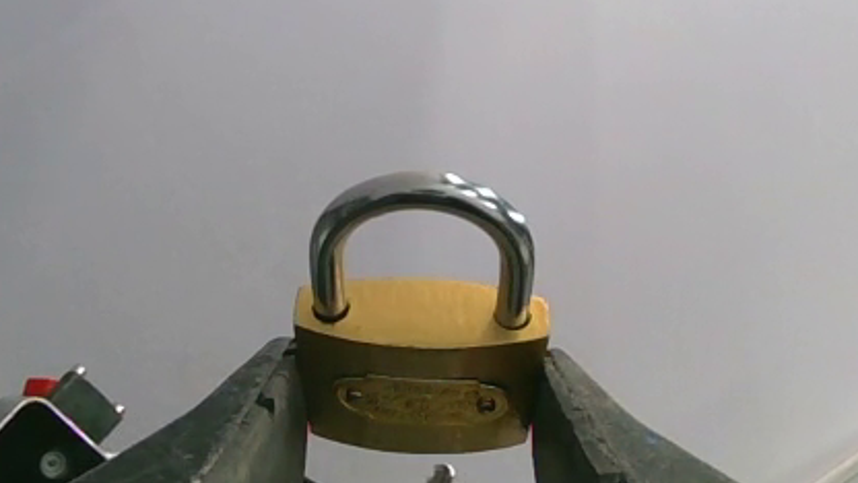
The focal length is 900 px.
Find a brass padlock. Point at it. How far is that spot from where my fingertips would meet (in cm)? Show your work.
Where the fingertips would meet: at (417, 362), depth: about 14.9 cm
Brass padlock: at (419, 349), depth: about 12.5 cm
Ahead = object depth - fingertip depth = 12.5 - 14.9 = -2.4 cm
Right of the fingertips: about 0.1 cm
Down from the fingertips: about -0.5 cm
Distance = sqrt(ahead^2 + right^2 + down^2) = sqrt((-2.4)^2 + 0.1^2 + (-0.5)^2) = 2.5 cm
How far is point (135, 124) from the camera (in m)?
0.789
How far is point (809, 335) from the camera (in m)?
0.891
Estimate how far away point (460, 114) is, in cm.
80.3
